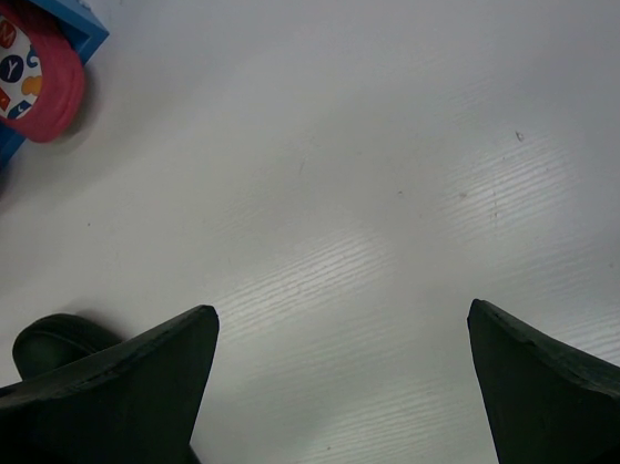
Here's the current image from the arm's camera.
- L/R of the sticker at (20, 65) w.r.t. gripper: left
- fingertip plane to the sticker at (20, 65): 267 mm
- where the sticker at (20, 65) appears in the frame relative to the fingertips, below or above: above
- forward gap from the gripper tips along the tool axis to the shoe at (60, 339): 95 mm
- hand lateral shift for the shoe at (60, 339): 236 mm left
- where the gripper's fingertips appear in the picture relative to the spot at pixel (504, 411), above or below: above
